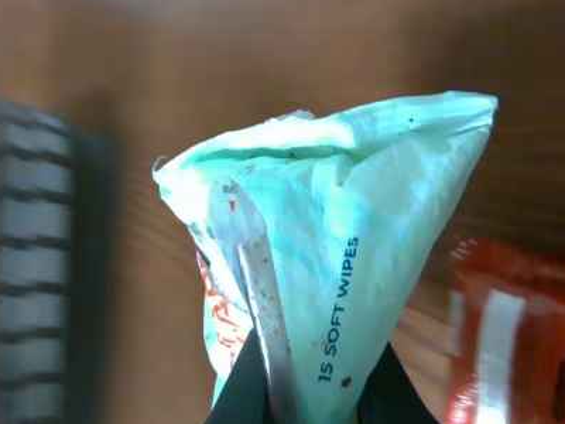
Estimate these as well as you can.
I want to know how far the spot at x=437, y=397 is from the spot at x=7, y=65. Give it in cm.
Around 66.1 centimeters

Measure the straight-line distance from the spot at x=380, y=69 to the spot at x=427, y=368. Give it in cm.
Around 10.3 centimeters

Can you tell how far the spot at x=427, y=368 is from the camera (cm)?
Around 14.7 centimeters

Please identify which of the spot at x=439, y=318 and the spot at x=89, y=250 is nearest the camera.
The spot at x=439, y=318

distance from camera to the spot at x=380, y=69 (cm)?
Around 16.2 centimeters

